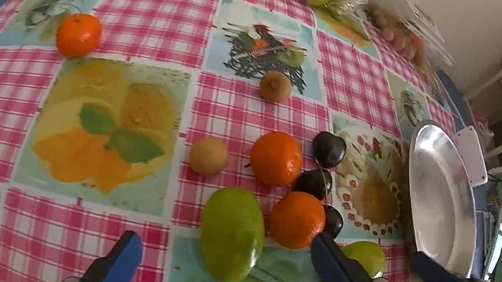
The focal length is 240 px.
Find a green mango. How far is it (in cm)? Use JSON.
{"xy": [232, 234], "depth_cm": 11.9}
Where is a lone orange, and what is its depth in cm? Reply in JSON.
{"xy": [78, 35], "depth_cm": 13.6}
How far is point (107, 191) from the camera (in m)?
0.137
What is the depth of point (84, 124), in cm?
14.6
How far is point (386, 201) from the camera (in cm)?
19.6
